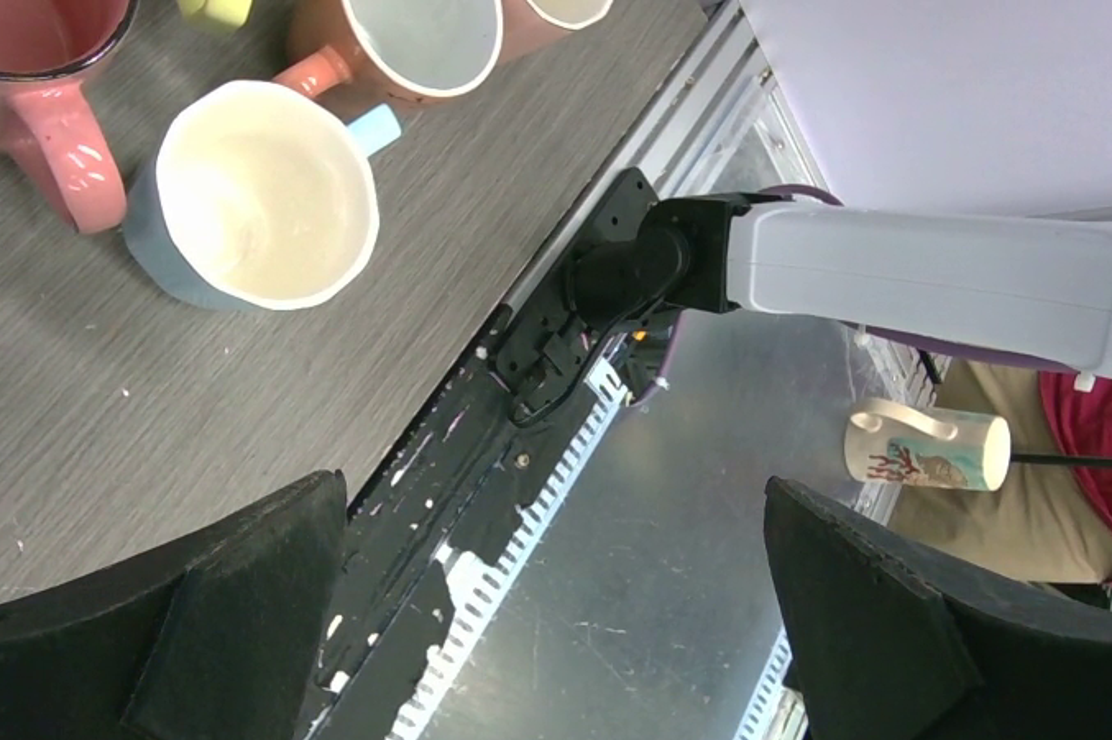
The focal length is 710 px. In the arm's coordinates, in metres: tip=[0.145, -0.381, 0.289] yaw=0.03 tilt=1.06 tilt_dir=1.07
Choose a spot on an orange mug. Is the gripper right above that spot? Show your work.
Orange mug: at (408, 53)
Going straight down, the gripper lands at: (197, 428)
Error right in the picture ≈ 0.077 m
Error up in the picture ≈ 0.183 m
Picture right, in the arm's axes = (cos(yaw), sin(yaw)) = (cos(0.03), sin(0.03)) = (1.000, 0.030)
Picture up, in the arm's axes = (-sin(yaw), cos(yaw)) = (-0.030, 1.000)
Move = error right · picture right + error up · picture up = 0.077 · (1.000, 0.030) + 0.183 · (-0.030, 1.000) = (0.072, 0.185) m
Goal = tip + move = (0.145, -0.381) + (0.072, 0.185) = (0.217, -0.196) m
Distance to move = √(0.072² + 0.185²) = 0.199 m
Lined up (within 0.02 m)? 0.199 ≥ 0.02, so no
